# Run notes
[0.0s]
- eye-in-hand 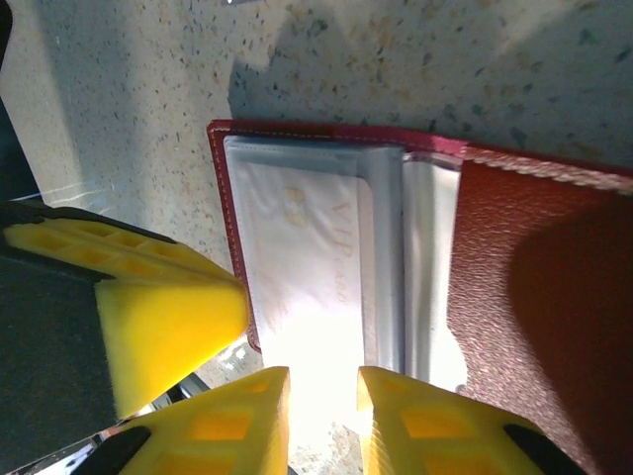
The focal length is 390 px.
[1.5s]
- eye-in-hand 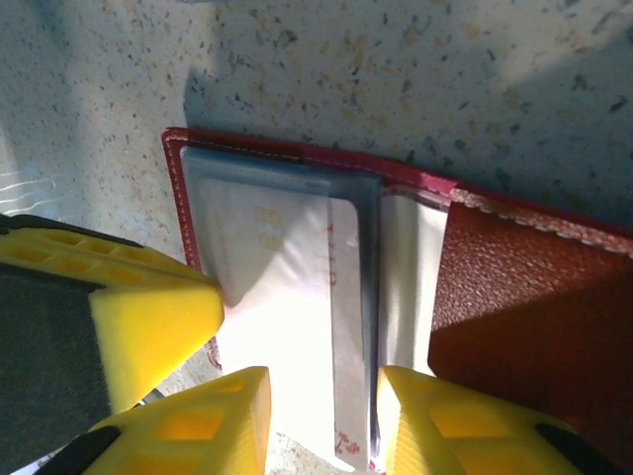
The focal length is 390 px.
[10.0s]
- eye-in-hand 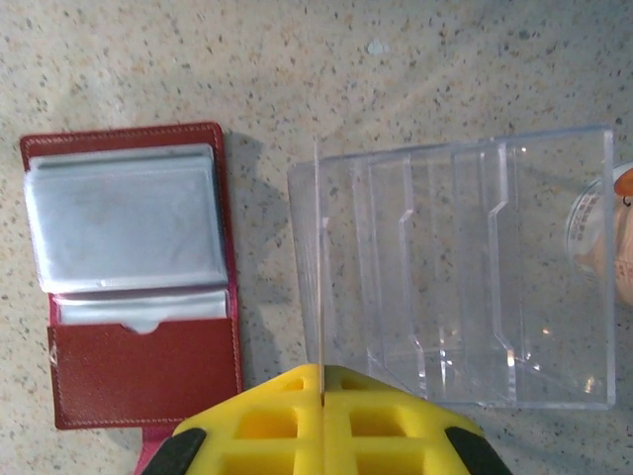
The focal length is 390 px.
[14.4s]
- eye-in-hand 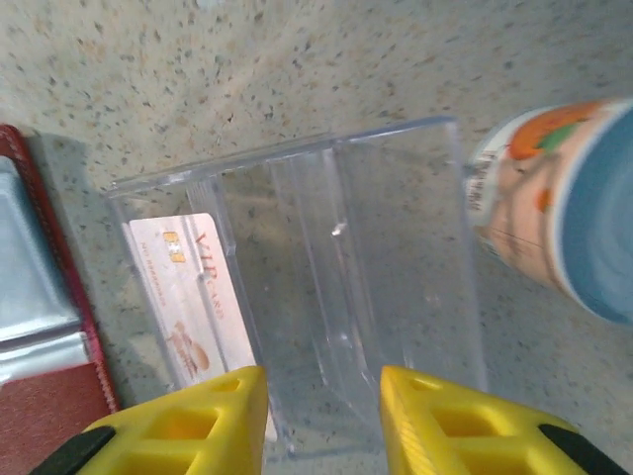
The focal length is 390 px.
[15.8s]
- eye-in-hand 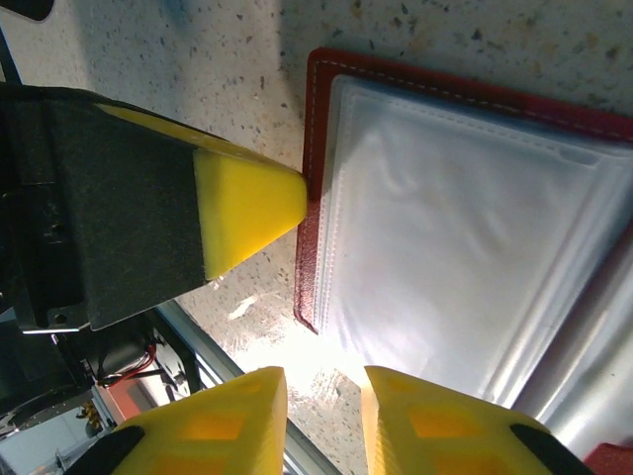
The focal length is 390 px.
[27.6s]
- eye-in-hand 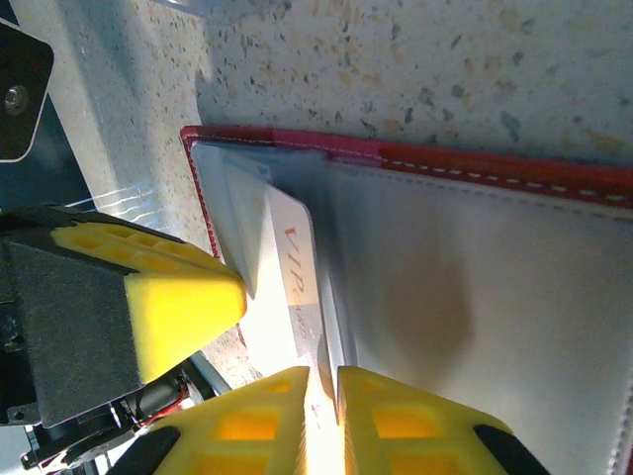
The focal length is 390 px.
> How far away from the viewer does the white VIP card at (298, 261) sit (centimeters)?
9.5 centimeters
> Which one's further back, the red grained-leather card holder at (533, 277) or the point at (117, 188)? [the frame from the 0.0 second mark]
The point at (117, 188)
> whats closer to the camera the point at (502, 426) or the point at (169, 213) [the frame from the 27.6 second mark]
The point at (502, 426)
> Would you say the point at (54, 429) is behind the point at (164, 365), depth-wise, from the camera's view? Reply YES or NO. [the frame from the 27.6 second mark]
YES
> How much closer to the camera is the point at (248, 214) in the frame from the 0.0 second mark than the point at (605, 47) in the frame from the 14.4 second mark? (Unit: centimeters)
3.6 centimeters
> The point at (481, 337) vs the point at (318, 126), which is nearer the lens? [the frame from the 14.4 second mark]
The point at (318, 126)
